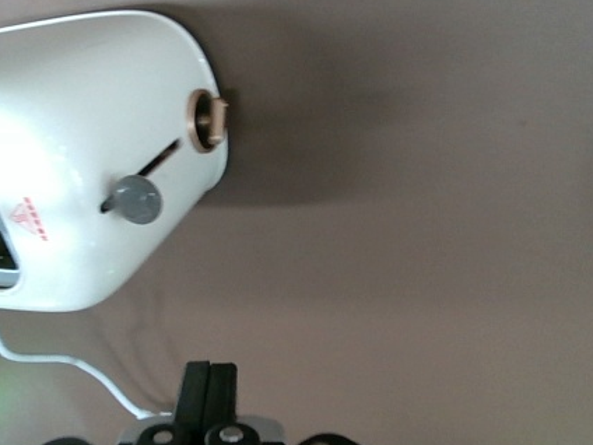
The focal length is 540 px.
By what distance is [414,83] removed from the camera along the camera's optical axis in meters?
0.32

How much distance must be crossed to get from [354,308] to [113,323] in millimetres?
249

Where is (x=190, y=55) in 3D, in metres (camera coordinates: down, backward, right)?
(-0.102, -0.321, -0.065)

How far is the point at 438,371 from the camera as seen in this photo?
43.4 centimetres

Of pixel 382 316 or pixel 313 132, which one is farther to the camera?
pixel 382 316

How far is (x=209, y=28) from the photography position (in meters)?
0.33

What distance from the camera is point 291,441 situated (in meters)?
0.54

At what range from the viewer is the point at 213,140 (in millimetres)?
322

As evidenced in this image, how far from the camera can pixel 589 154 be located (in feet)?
1.03

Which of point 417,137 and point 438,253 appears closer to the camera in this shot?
point 417,137

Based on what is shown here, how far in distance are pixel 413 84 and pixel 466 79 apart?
2.9 cm

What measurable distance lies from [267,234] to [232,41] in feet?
0.48

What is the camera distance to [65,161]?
0.23 m

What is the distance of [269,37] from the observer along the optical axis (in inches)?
12.88

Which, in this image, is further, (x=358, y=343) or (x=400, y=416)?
(x=400, y=416)

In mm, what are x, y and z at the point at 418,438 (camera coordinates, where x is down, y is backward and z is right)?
(185, -481, 104)

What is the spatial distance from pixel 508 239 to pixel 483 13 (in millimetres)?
144
